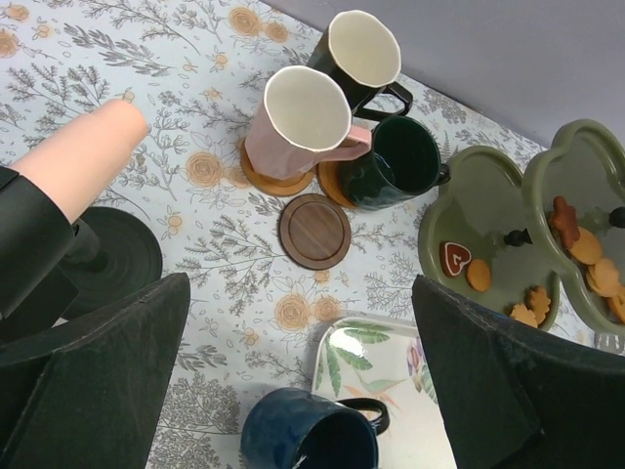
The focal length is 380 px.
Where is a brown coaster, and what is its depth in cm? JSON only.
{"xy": [315, 232], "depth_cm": 44.2}
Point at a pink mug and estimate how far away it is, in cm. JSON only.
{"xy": [303, 121], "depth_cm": 38.0}
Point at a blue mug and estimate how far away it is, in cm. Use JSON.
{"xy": [296, 429], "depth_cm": 27.9}
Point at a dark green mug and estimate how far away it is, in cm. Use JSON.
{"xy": [402, 166], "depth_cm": 46.4}
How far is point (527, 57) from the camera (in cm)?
48.0
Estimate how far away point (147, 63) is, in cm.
41.3
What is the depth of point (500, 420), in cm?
8.4
